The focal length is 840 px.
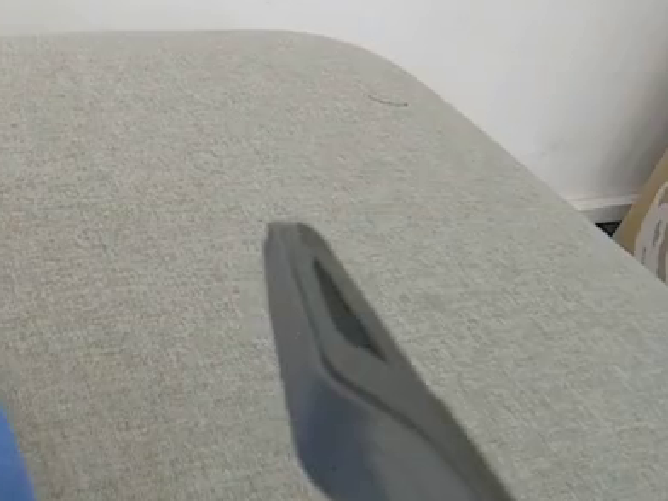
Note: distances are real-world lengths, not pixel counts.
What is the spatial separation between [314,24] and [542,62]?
243 millimetres

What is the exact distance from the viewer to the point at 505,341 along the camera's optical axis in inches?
12.48

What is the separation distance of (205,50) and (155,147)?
0.403ft

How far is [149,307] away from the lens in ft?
0.89

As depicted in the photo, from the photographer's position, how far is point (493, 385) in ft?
0.97

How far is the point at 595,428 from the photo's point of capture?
0.30 meters

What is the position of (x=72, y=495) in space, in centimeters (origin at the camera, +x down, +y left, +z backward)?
(6.2, 6.5, -21.1)

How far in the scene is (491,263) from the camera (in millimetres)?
355

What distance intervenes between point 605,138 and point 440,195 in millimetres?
595

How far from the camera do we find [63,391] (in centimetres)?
23.3

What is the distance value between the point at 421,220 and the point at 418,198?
0.02 metres

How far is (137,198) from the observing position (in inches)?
12.44

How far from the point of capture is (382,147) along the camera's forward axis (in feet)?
1.35

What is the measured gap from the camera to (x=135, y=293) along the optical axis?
275 millimetres

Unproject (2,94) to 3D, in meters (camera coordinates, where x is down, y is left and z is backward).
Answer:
(-0.068, 0.146, -0.353)

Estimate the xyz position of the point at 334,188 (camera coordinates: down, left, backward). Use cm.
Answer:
(-2.6, 0.0, -36.5)

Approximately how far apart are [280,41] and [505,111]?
38.8 cm

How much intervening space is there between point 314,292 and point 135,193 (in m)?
0.24
